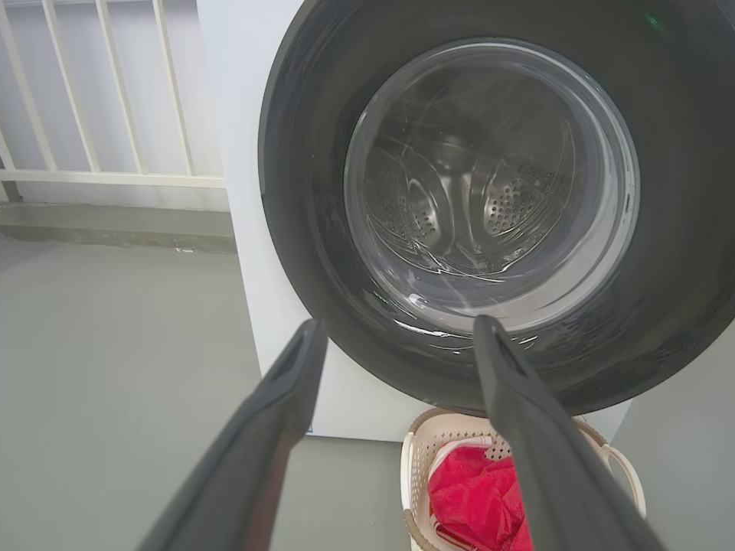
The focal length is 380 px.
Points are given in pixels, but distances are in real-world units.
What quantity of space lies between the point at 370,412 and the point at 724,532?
0.564 metres

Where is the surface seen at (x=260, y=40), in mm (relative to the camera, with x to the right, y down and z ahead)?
(-109, -241, 384)

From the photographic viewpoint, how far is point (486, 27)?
33.2cm

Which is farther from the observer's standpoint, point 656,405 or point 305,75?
point 656,405

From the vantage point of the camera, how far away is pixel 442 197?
47.2 cm

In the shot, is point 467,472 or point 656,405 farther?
point 656,405

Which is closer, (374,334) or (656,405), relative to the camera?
(374,334)

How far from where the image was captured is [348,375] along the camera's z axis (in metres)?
0.584

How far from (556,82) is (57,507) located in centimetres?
88.7

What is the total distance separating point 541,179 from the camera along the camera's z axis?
1.417ft

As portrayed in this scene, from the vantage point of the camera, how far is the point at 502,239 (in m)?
0.480

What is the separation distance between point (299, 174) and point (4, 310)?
44.31 inches

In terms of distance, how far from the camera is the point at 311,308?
49.3 centimetres

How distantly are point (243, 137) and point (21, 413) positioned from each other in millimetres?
737

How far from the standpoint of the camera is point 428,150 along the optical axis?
0.444m

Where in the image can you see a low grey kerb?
(102,225)

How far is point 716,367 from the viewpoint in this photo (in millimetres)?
816

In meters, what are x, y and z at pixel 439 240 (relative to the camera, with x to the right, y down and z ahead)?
(0.097, -0.046, 0.500)
